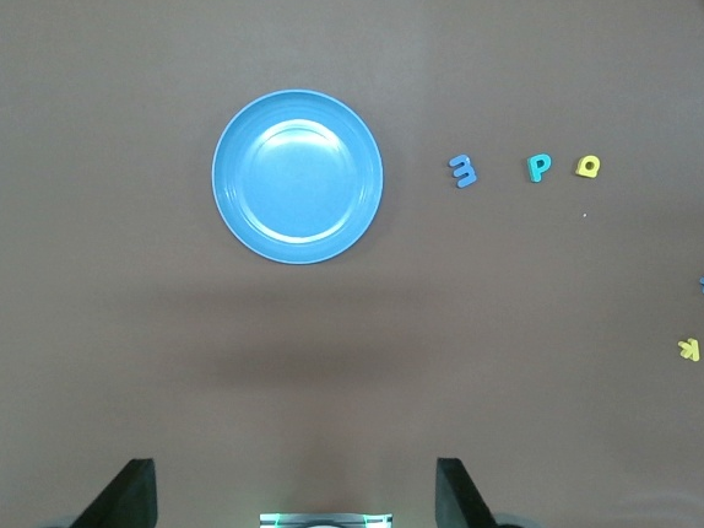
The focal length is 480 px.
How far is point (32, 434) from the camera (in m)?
0.636
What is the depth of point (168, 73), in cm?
53.7
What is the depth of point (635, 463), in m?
0.695
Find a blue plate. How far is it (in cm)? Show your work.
Pixel: (297, 173)
Opposite edges: (297, 90), (297, 263)
Size in the image = 263 - 90 = 173 px
Real size ~ 19.7 cm
Distance from the camera = focal length * real size / size in the image = 480 * 19.7 / 173 = 54.7 cm
